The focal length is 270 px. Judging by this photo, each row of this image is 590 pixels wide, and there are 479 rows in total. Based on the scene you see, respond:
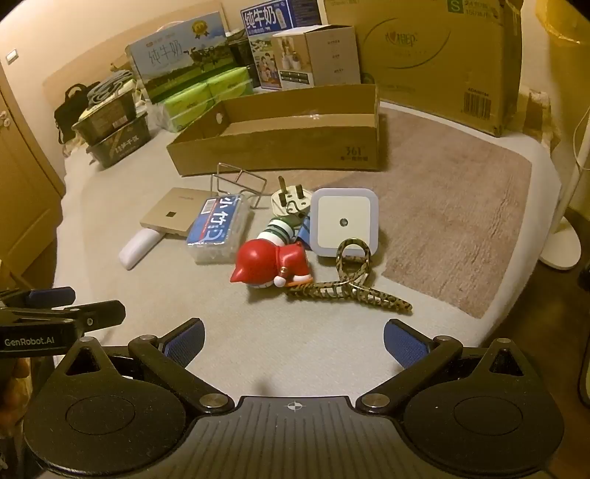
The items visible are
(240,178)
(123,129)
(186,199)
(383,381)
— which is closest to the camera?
(383,381)

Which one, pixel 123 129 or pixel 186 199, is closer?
pixel 186 199

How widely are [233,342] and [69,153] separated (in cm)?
154.6

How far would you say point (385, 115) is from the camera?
0.469m

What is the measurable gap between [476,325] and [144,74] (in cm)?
83.7

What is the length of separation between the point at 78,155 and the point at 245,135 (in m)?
1.080

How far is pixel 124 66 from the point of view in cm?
103.4

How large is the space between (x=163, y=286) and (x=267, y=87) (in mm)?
698

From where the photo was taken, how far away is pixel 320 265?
27.1 centimetres

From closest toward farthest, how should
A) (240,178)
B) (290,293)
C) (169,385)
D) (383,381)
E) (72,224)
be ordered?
1. (169,385)
2. (383,381)
3. (290,293)
4. (240,178)
5. (72,224)

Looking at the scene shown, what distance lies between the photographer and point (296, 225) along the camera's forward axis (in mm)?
314

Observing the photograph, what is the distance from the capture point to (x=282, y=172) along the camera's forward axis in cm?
38.9

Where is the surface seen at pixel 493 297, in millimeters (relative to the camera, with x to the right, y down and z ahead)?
(182, 39, 202)

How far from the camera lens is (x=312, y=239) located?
262mm

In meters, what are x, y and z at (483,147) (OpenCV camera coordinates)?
(0.316, -0.180, 0.354)

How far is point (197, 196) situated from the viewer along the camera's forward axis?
0.373 m

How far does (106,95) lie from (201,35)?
75.3 cm

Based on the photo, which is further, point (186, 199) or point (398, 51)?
point (398, 51)

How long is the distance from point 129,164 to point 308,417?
2.376ft

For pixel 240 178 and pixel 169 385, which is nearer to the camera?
pixel 169 385

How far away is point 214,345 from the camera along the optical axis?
234 mm

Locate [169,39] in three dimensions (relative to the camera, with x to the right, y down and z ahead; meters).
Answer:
(-0.330, -0.574, 0.508)

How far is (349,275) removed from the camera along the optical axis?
0.250 metres
